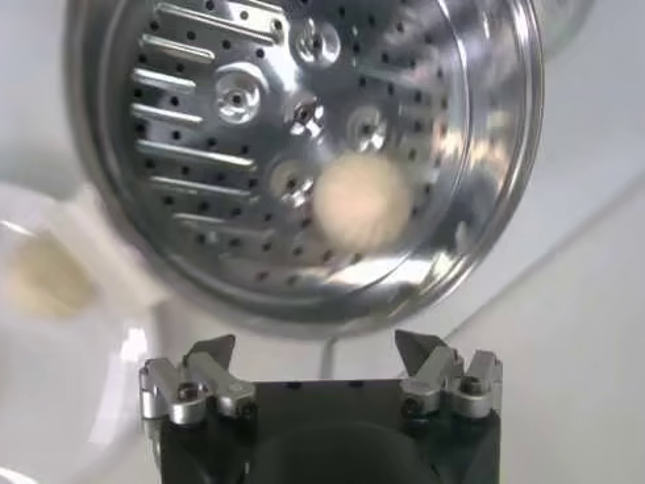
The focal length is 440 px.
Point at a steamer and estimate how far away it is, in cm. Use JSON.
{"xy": [303, 158], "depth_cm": 32.6}
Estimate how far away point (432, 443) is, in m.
0.135
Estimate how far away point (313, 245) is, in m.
0.335
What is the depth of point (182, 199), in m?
0.313
